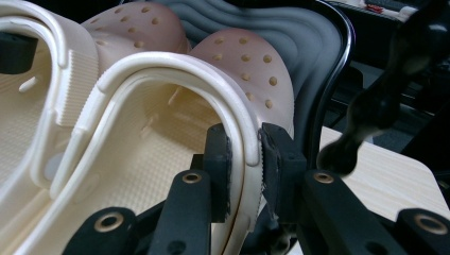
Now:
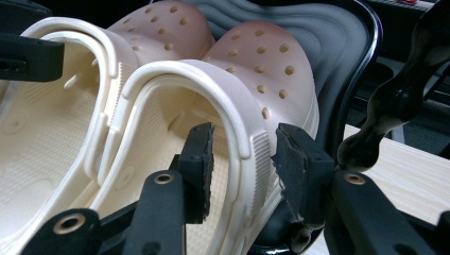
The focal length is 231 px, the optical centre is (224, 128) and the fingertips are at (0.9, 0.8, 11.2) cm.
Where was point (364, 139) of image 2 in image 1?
[343, 147]
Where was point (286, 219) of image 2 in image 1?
[265, 225]
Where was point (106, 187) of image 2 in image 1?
[64, 199]
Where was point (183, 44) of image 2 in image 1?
[154, 42]
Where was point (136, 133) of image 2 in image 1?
[109, 134]
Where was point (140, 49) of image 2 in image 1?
[106, 44]
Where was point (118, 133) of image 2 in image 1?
[86, 133]
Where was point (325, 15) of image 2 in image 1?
[301, 19]
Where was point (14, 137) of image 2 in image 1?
out of view
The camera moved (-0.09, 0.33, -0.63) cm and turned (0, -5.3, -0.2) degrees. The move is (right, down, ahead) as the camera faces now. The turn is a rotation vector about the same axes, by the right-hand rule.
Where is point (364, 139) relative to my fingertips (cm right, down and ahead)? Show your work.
In image 1: (343, 147)
Lens distortion: small, but the shift is too small to rely on once the turn is undone
Depth by eye ≈ 9.9 cm
Right of the camera = (x − centre x) × depth / focal length = (364 − 224) × 9.9 / 231 = 6.0 cm
Down from the camera = (y − centre y) × depth / focal length = (139 − 128) × 9.9 / 231 = 0.5 cm
From the fingertips = (right, down, depth) − fingertips = (6.0, 0.5, 9.9) − (0.9, 0.8, 11.2) = (5.1, -0.3, -1.3) cm
Between the fingers? no
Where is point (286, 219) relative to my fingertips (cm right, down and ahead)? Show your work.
In image 1: (265, 225)
Lens distortion: small
With the camera's turn undone = (265, 225) rotated by (0, 5.3, 0.2) degrees = (287, 227)
Shift in y = 227 − 219 = 8 px, too small to triangulate
Depth by eye ≈ 17.1 cm
Right of the camera = (x − centre x) × depth / focal length = (286 − 224) × 17.1 / 231 = 4.6 cm
Down from the camera = (y − centre y) × depth / focal length = (219 − 128) × 17.1 / 231 = 6.7 cm
From the fingertips = (right, down, depth) − fingertips = (4.6, 6.7, 17.1) − (0.9, 0.8, 11.2) = (3.7, 5.9, 5.9) cm
Between the fingers? no
